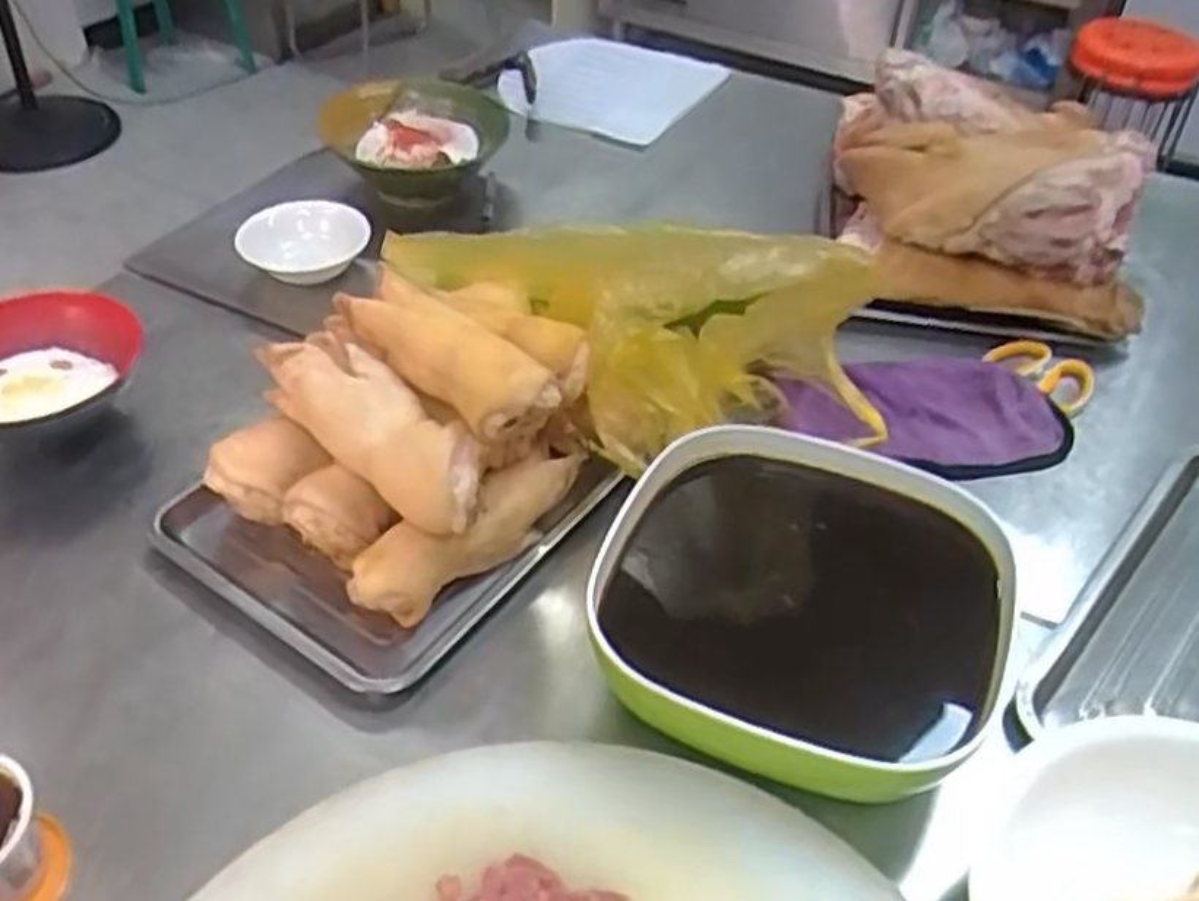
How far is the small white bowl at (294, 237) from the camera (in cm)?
102.7
